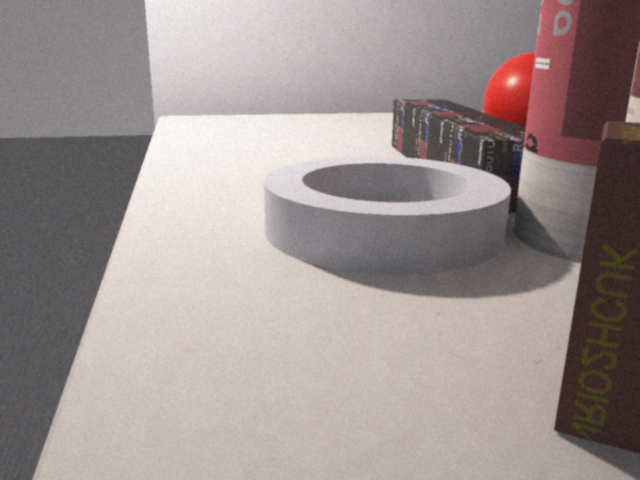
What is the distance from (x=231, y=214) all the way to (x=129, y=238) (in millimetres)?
56

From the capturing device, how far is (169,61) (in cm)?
70.6

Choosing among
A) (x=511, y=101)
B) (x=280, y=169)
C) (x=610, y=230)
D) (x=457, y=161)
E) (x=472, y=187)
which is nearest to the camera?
(x=610, y=230)

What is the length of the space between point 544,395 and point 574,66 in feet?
0.444

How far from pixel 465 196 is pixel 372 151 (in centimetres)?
22.7

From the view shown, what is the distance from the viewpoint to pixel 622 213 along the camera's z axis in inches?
4.74

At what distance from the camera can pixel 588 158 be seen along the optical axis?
23.3 cm

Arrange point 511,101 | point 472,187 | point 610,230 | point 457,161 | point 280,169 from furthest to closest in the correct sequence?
point 511,101
point 457,161
point 280,169
point 472,187
point 610,230

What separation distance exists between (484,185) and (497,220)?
0.028 meters

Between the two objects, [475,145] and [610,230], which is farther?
[475,145]

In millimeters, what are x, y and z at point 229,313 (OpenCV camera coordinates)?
(-30, 24, 198)

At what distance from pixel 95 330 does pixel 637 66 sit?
0.614 ft

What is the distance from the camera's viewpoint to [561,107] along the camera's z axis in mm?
237

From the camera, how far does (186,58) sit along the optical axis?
2.325ft

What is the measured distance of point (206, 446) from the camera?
0.135 meters

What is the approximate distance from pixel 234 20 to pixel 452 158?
45.3cm

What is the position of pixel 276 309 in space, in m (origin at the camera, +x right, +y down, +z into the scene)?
(-0.015, 0.023, 0.201)

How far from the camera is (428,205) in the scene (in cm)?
23.6

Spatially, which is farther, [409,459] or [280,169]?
[280,169]

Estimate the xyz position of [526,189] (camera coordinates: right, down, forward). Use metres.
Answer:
(0.090, -0.022, 0.263)

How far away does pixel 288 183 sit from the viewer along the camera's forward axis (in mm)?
267

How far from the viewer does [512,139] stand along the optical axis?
11.91 inches
